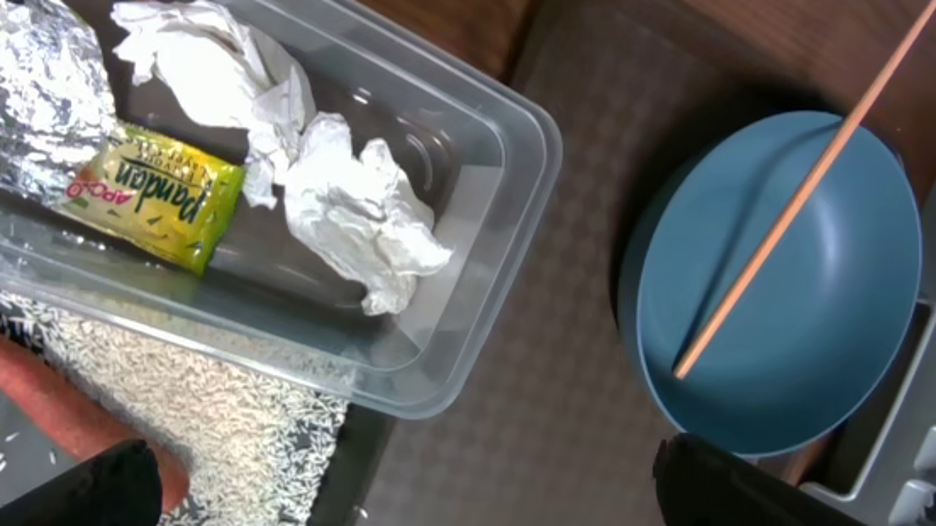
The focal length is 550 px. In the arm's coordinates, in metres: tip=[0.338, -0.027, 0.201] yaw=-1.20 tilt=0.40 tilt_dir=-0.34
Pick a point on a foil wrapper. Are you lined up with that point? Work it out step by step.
Foil wrapper: pixel (27, 109)
Where the gripper would land: (300, 275)
Gap right in the picture ≈ -0.117 m
Gap up in the picture ≈ 0.080 m
Picture right, in the arm's axes = (cos(yaw), sin(yaw)) = (cos(-1.20), sin(-1.20)) = (0.362, -0.932)
Picture up, in the arm's axes = (-sin(yaw), cos(yaw)) = (0.932, 0.362)
Move = gap right × picture right + gap up × picture up = -0.117 × (0.362, -0.932) + 0.080 × (0.932, 0.362) = (0.032, 0.138) m
Target = tip + move = (0.338, -0.027) + (0.032, 0.138) = (0.370, 0.111) m
Distance to move = √(0.032² + 0.138²) = 0.142 m
Lined up (within 0.02 m)? 0.142 ≥ 0.02, so no
